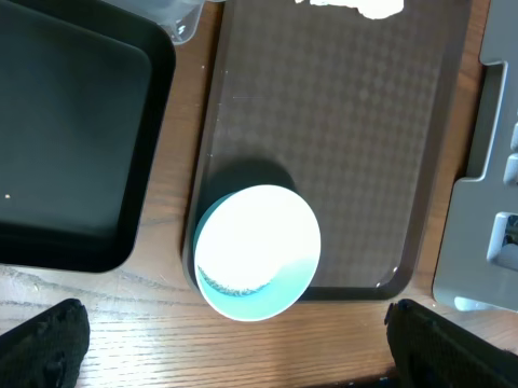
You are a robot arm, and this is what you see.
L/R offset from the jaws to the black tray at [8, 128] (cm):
17 to the left
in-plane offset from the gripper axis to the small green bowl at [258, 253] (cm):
2 to the right; 13 down
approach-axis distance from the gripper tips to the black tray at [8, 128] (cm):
18
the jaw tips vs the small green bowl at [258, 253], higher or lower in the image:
lower
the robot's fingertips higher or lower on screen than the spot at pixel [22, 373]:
higher
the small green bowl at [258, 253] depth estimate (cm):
34
